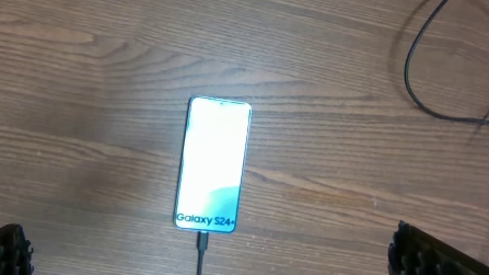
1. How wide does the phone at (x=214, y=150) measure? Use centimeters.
7.4 centimeters
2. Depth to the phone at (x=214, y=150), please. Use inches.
16.8 inches
